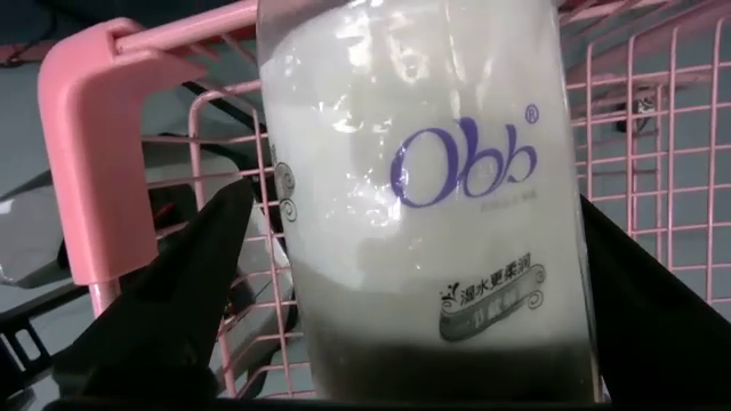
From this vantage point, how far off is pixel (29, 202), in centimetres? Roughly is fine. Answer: ~69cm
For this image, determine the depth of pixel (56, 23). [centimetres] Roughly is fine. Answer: ~78cm
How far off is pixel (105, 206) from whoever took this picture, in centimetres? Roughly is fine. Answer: ~13cm
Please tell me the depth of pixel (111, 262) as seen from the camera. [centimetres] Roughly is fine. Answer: ~13cm
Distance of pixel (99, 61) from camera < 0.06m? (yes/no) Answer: no
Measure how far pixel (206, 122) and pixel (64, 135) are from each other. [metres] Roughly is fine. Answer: ~0.75m
